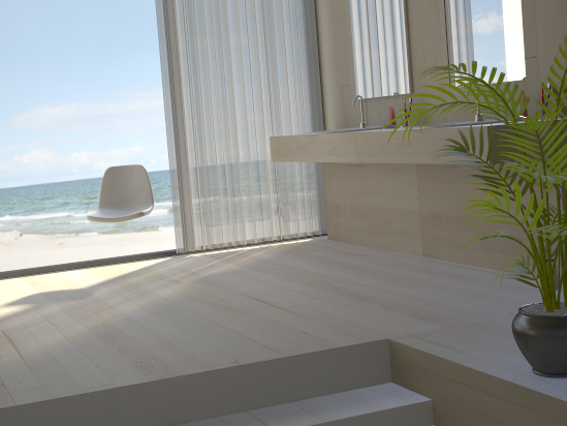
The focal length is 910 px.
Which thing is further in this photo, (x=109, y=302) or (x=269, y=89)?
(x=269, y=89)

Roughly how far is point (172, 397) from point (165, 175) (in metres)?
13.4

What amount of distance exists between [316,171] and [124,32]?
1036cm

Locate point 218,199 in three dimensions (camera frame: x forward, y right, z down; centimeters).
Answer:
(634, -45, -10)

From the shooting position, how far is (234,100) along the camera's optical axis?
6.34 meters

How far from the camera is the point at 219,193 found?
640 cm

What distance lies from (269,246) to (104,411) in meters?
3.43

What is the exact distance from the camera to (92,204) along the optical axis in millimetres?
16203

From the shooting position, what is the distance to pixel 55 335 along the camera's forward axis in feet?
13.3

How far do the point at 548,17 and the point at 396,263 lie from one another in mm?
1635

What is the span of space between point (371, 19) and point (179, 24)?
1.30m

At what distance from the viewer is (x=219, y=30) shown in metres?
6.27

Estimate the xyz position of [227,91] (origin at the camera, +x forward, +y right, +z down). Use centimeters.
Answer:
(638, -39, -85)

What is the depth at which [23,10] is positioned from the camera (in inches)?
614

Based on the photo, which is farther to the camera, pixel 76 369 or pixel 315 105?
pixel 315 105

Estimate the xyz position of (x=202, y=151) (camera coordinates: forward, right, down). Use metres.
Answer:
(6.29, -0.56, -0.43)

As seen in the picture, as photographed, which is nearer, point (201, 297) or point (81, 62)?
point (201, 297)

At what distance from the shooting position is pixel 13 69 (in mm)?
15628

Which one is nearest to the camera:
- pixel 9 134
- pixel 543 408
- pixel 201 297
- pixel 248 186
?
pixel 543 408

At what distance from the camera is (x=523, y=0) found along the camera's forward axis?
4707mm

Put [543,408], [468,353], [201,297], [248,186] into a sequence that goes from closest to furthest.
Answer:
[543,408], [468,353], [201,297], [248,186]

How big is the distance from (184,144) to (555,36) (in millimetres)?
2641

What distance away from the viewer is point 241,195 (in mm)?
6414
